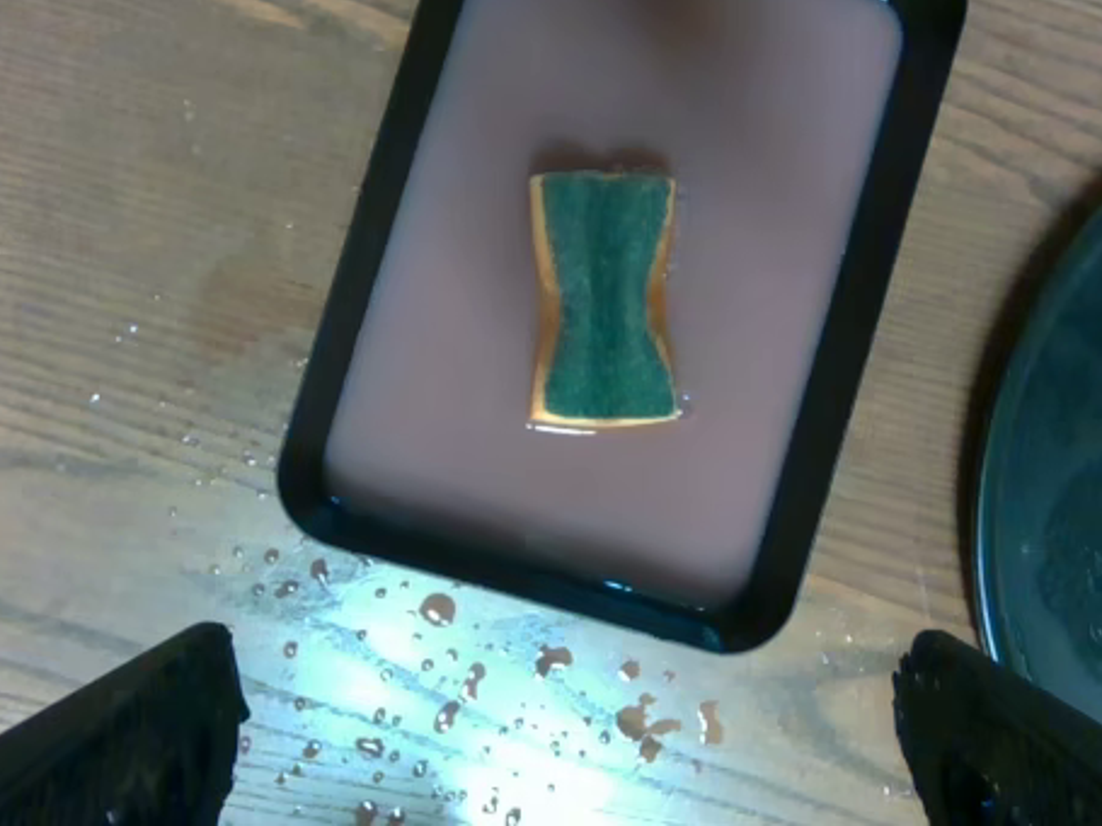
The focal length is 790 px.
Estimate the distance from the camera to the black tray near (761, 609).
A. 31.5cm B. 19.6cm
A. 31.5cm

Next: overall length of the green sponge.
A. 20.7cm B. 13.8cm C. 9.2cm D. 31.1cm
C. 9.2cm

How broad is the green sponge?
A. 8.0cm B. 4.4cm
B. 4.4cm

